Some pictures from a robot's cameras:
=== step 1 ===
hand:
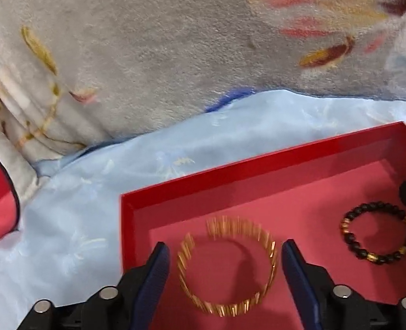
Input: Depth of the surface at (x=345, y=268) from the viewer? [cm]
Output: 13.8
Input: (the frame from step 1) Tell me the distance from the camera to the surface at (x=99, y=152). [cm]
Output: 27.6
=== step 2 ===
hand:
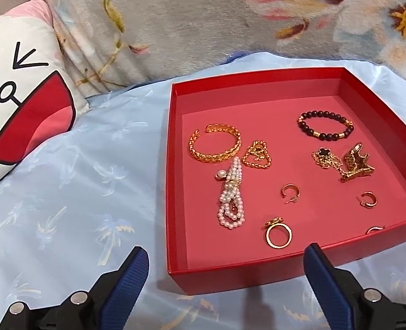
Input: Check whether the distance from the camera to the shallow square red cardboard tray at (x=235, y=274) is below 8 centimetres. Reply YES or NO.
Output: NO
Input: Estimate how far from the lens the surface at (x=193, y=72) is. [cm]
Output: 41.2
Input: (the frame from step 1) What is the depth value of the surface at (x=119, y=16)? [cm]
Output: 17.8
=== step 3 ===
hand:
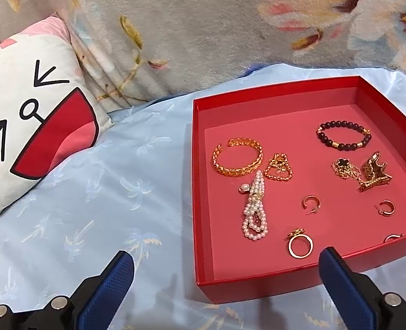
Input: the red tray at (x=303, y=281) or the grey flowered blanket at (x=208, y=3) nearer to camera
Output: red tray
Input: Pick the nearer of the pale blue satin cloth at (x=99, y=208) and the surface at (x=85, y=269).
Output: surface at (x=85, y=269)
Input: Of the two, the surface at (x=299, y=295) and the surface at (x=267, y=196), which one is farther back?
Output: surface at (x=267, y=196)
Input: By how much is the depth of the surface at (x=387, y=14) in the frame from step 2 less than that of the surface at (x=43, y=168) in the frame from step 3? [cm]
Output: 12.1
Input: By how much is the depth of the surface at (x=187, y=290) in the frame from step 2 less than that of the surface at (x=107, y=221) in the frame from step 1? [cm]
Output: 5.8
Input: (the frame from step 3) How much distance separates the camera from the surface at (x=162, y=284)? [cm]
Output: 18.3
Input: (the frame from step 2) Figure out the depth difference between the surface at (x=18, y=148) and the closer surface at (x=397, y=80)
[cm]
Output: 4.2
